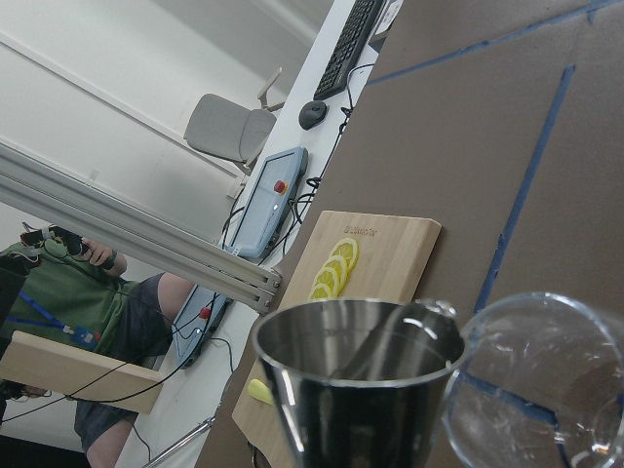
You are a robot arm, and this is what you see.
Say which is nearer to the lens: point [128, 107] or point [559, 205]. Point [559, 205]
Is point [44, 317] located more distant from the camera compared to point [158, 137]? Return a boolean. False
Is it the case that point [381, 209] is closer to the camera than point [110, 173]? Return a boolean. True
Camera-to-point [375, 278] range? About 1.7 ft
